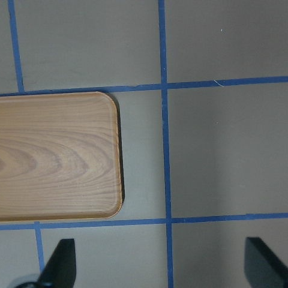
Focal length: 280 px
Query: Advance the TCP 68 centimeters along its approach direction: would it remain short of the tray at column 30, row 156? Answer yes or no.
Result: no
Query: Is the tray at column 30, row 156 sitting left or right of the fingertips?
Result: left
